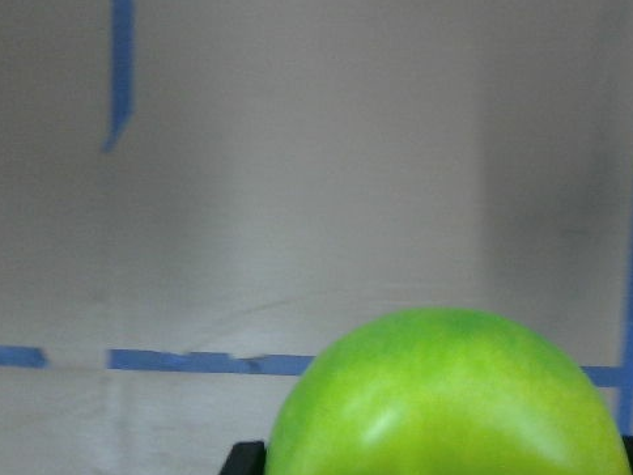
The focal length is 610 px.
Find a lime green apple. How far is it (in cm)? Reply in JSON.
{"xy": [440, 429], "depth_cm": 12.7}
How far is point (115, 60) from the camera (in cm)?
27.9
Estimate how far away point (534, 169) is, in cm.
28.3
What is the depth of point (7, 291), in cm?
29.3
